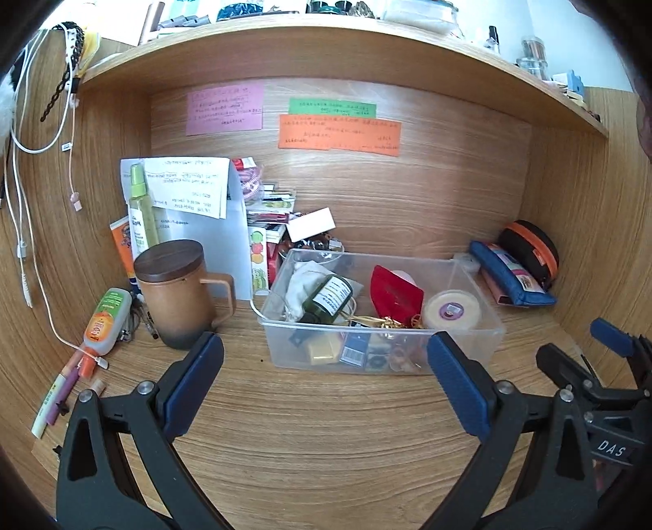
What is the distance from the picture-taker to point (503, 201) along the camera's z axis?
1.427 feet

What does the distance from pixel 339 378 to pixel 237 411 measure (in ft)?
0.378

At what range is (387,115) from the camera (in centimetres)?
36.5

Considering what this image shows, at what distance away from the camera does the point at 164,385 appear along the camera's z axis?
0.065m

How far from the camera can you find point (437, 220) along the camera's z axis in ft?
1.506

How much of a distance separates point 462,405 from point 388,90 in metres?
0.443

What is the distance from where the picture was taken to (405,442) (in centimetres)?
18.2

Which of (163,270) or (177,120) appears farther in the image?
(177,120)

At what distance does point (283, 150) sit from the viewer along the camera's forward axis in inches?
15.53

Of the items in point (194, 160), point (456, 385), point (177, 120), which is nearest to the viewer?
point (456, 385)

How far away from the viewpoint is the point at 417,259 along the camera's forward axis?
352mm

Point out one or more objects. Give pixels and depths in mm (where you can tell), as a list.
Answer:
- glue bottle (106, 322)
- brown lidded mug (179, 293): 230 mm
- blue pencil case (509, 277): 349 mm
- white cloth bag (299, 285): 310 mm
- dark green bottle (328, 299): 273 mm
- clear plastic bin (469, 346)

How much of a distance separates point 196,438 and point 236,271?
0.784 feet

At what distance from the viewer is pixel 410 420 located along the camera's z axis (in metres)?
0.204

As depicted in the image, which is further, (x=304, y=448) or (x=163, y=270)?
(x=163, y=270)

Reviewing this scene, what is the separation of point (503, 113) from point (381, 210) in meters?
0.344

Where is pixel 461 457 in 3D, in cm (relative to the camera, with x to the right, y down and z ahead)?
(12.7, 18.3, 15.7)

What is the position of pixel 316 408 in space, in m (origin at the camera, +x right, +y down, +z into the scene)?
(-0.010, 0.143, 0.219)
